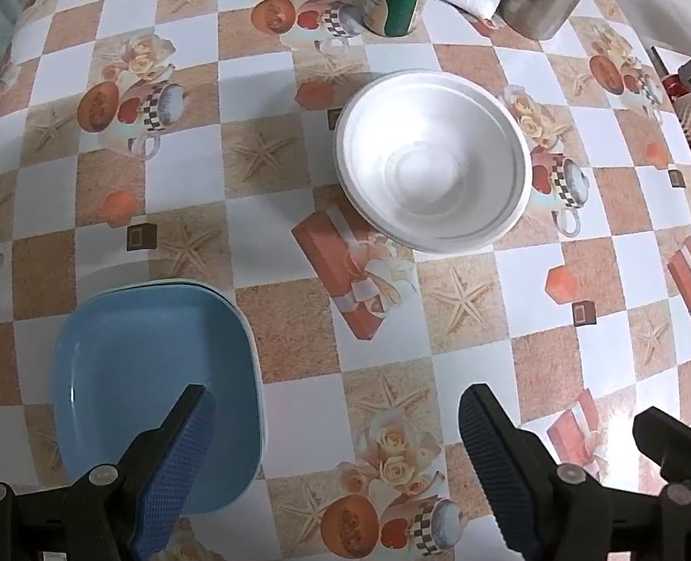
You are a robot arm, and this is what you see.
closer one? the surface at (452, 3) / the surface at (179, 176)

the surface at (179, 176)

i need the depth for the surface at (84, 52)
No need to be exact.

290 millimeters

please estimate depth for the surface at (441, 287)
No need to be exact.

287 millimeters

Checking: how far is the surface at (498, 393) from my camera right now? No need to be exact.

278 millimeters

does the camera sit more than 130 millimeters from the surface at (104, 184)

yes

